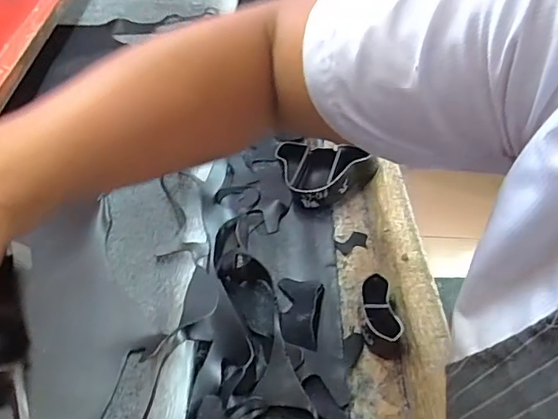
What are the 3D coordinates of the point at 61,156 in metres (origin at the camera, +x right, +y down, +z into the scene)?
(-0.109, -0.027, 0.252)

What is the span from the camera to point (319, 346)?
482mm

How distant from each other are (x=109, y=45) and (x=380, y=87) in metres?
0.69

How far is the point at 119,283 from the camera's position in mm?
502

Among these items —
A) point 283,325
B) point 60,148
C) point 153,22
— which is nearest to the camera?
point 60,148

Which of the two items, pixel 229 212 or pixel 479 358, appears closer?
pixel 479 358

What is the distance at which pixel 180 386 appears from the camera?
17.21 inches

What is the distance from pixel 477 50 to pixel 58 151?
0.21m

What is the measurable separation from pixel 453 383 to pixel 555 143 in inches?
5.52

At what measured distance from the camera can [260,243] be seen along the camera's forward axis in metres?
0.59

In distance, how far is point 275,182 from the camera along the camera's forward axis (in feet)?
2.21

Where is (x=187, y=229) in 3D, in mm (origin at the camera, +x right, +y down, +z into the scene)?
(-101, 22, 548)

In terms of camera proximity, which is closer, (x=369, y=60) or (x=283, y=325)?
(x=369, y=60)

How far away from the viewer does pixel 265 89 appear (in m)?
0.34

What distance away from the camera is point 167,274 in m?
0.51

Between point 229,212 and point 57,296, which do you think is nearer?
point 57,296

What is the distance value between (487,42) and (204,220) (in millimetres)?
395

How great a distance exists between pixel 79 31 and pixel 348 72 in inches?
29.04

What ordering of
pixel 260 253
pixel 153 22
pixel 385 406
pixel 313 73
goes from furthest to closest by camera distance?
pixel 153 22 → pixel 260 253 → pixel 385 406 → pixel 313 73

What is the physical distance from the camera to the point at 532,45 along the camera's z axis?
0.696 ft

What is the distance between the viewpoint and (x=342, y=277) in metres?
0.55

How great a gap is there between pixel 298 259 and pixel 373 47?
0.34 meters

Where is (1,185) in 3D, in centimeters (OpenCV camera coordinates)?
(-12.8, -1.1, 23.1)
